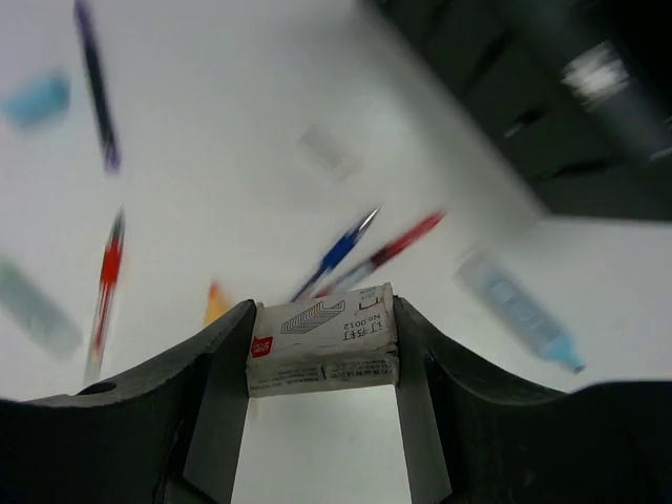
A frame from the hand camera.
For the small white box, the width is 1.8 inches.
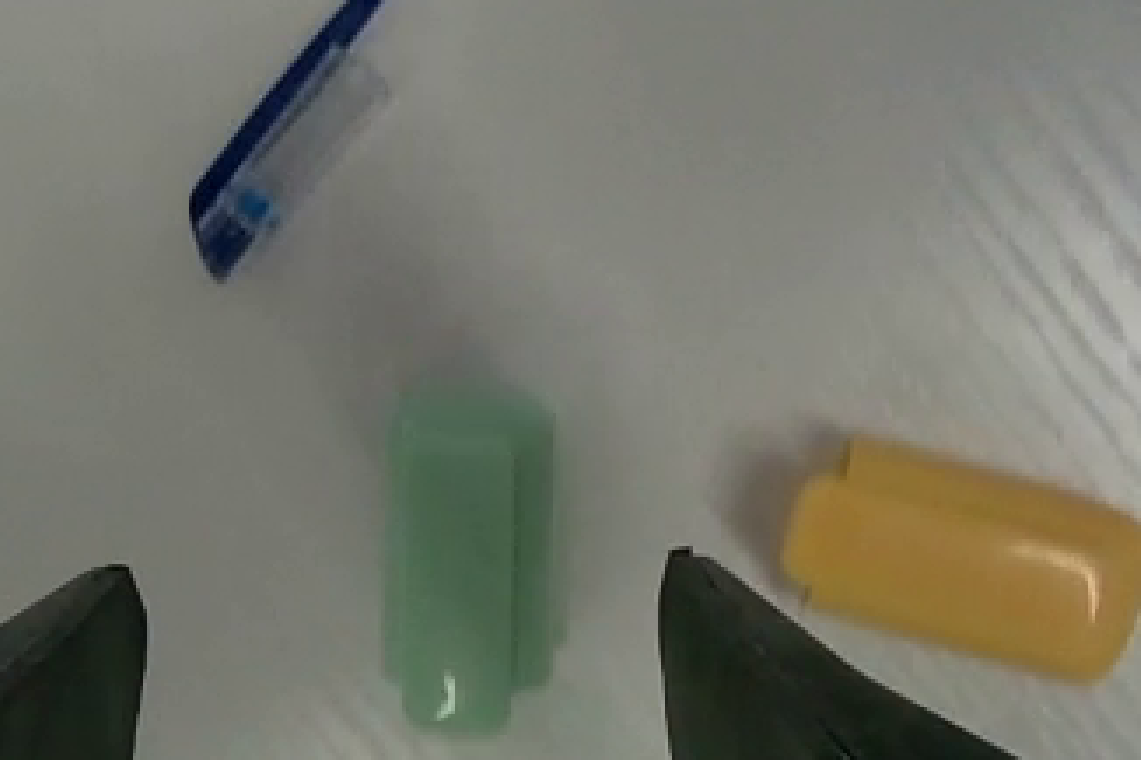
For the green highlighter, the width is 0.9 inches.
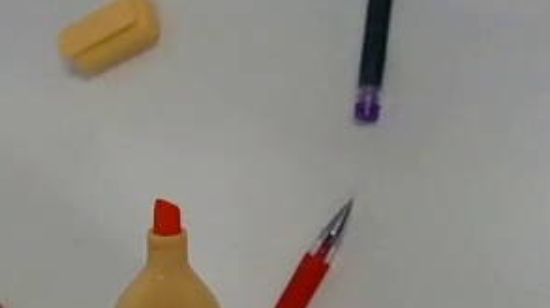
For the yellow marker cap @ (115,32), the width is 0.9 inches.
